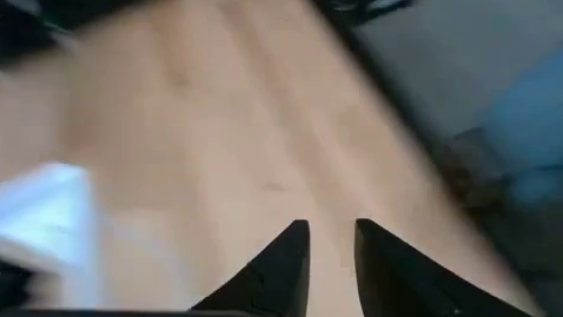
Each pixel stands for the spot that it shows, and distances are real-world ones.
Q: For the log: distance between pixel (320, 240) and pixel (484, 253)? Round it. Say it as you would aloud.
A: thirteen centimetres
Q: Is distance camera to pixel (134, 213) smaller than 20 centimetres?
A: no
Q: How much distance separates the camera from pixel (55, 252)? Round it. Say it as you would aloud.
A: nineteen centimetres
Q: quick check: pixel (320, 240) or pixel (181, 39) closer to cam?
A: pixel (320, 240)
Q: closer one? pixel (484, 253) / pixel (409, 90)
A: pixel (484, 253)
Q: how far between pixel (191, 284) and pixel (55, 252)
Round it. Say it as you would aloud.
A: fifteen centimetres
